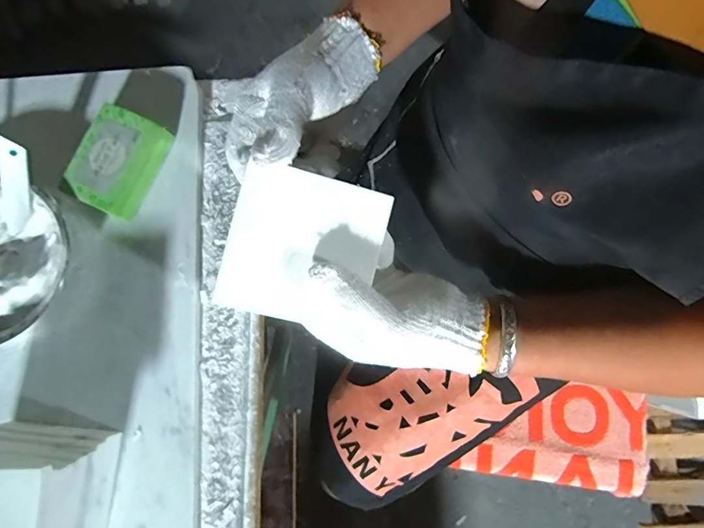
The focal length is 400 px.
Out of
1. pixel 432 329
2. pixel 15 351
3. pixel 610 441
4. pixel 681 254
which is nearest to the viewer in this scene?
pixel 681 254

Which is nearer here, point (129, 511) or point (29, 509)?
point (29, 509)

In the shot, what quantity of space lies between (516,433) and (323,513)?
787 millimetres

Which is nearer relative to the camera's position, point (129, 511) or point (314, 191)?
point (314, 191)

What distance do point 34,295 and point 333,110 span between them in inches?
11.63

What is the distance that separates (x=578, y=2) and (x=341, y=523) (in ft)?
3.994

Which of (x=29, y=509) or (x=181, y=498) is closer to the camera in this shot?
(x=29, y=509)

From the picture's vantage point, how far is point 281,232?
27.1 centimetres

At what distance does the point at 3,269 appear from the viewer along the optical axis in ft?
1.217

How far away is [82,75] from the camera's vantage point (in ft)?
1.405

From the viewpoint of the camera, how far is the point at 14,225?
15.37 inches

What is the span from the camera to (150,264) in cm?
38.6

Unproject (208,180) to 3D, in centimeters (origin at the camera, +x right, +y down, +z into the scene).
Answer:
(-14.0, -8.3, 40.6)

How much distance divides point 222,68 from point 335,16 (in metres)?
1.215

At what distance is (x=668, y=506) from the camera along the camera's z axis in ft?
3.058

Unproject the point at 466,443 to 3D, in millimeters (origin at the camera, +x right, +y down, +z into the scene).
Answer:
(124, 193, 419)

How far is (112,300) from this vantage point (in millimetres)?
385

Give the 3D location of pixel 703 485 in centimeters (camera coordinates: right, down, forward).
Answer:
(86.5, 54.5, 90.7)

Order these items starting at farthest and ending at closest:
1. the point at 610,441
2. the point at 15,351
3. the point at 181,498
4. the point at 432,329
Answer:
the point at 610,441 → the point at 15,351 → the point at 181,498 → the point at 432,329

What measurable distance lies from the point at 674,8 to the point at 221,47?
4.953 ft

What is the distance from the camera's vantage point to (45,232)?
38.3cm

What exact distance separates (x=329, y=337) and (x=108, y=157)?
268 mm

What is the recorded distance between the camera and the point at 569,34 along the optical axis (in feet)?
0.621
